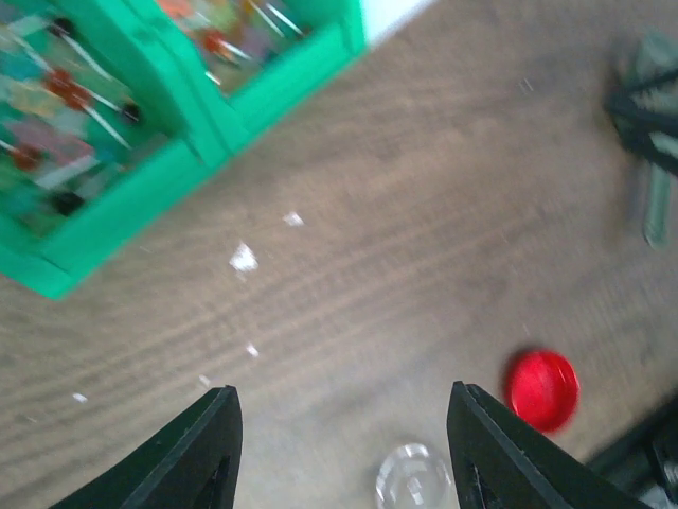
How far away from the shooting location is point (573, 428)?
1.126 ft

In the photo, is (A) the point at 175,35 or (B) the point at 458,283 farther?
(B) the point at 458,283

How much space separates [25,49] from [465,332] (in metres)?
0.34

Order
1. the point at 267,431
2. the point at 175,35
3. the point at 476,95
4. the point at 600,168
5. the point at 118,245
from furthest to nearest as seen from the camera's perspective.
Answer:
the point at 600,168, the point at 476,95, the point at 267,431, the point at 118,245, the point at 175,35

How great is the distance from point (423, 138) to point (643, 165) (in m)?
0.24

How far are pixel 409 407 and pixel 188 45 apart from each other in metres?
0.26

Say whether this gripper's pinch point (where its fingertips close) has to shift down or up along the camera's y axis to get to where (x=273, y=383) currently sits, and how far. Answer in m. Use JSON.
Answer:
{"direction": "down", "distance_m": 0.047}

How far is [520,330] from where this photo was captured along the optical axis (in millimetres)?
334

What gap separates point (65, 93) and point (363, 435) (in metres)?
0.28

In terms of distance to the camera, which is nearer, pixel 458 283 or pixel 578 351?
pixel 458 283

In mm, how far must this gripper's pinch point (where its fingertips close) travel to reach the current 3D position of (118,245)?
180

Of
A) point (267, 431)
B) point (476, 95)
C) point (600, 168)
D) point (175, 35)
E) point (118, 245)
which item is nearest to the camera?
point (175, 35)

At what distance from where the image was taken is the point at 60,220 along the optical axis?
0.23 metres

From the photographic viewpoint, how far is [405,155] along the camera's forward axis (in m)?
0.31

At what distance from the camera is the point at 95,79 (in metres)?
0.24

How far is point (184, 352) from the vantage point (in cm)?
25.6

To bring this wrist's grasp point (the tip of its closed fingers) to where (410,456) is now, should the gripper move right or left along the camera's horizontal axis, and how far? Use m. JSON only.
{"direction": "right", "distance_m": 0.048}

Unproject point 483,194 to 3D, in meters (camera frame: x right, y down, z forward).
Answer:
(0.113, -0.051, 0.334)

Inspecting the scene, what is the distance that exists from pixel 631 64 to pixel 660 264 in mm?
196

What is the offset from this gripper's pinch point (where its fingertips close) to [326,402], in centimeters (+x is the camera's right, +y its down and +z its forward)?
(-1.2, 6.3, 18.6)

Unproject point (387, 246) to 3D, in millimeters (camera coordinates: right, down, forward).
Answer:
(32, -8, 304)

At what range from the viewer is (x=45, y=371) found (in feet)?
0.76

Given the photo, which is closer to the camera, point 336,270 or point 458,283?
point 336,270

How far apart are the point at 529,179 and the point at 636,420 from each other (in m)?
0.23

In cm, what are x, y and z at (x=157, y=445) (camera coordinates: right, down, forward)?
(-2.9, 2.9, 6.5)

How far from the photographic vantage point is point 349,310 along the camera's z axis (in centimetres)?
29.1

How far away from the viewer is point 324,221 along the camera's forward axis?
0.954ft
